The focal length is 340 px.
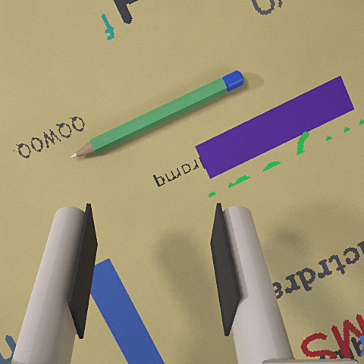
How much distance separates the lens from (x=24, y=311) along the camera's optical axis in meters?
0.175

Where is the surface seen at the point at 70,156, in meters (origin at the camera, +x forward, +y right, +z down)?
(0.167, -0.055, -0.013)

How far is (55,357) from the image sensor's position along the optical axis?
0.250 feet

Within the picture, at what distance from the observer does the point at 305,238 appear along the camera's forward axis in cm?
18.0

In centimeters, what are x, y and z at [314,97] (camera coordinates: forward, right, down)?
(17.1, 6.5, -4.1)

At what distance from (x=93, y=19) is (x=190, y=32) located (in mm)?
46

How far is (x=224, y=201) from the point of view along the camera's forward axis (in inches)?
6.88

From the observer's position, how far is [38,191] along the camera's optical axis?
168mm

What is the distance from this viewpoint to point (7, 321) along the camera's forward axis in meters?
0.175

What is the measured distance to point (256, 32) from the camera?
0.166 metres

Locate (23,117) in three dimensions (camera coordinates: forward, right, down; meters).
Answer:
(0.164, -0.077, -0.031)

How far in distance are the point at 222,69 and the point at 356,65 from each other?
65 mm

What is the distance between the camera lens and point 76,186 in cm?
16.9

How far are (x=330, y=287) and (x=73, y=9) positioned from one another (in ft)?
0.620

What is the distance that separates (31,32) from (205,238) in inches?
5.15

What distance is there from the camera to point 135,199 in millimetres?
172
